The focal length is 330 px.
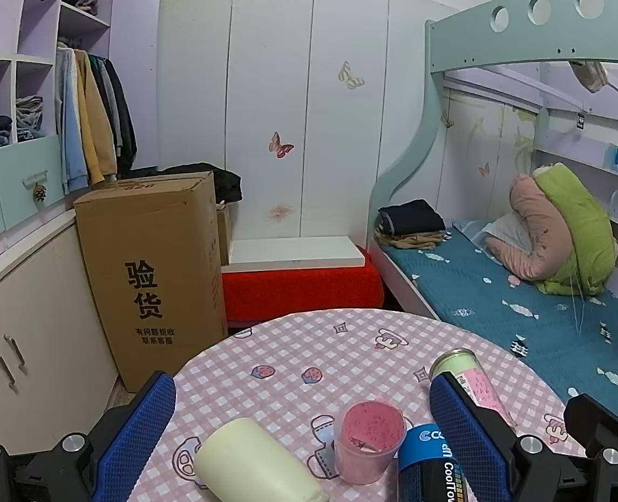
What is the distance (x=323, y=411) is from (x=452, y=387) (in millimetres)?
301

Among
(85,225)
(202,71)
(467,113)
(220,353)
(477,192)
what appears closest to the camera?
(220,353)

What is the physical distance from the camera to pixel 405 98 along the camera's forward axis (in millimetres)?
1584

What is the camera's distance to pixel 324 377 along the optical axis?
1.368 feet

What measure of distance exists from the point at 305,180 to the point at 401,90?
718mm

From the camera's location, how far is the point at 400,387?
0.397m

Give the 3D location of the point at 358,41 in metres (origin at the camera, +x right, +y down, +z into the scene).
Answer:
(0.252, -1.079, 1.439)

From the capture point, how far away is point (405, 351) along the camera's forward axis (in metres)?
0.468

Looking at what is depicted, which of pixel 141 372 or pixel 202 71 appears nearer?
pixel 141 372

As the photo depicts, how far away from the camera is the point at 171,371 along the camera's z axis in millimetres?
1146

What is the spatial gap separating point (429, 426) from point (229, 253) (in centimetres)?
132.2

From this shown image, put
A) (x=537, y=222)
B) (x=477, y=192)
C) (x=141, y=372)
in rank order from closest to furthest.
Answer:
(x=141, y=372), (x=537, y=222), (x=477, y=192)

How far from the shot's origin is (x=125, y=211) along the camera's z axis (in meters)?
0.895

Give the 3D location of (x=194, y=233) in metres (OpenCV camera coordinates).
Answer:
(-0.349, -0.056, 0.970)

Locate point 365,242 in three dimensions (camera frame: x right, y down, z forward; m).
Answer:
(0.320, -0.053, 1.860)

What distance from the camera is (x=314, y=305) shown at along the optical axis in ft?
4.965

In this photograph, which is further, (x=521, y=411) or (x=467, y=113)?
(x=467, y=113)

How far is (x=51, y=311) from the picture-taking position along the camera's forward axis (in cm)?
73.9

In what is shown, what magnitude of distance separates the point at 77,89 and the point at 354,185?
4.572 ft

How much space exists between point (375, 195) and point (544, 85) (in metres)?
1.142

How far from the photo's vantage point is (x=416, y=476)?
0.222m

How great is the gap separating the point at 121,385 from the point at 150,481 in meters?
1.170

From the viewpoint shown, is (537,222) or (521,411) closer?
(521,411)
